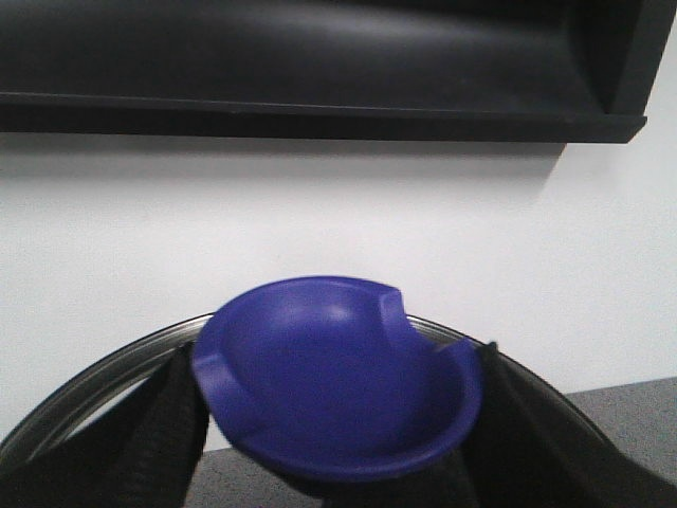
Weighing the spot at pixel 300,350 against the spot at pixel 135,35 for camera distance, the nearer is the spot at pixel 300,350.
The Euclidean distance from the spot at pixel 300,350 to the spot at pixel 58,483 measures 6.5 cm.
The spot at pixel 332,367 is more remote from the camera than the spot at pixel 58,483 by 5.8 cm.
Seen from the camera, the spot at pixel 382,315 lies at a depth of 13.1 cm.
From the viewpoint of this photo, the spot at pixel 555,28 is 40.6 cm away.
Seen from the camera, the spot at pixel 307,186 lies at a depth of 42.3 cm.
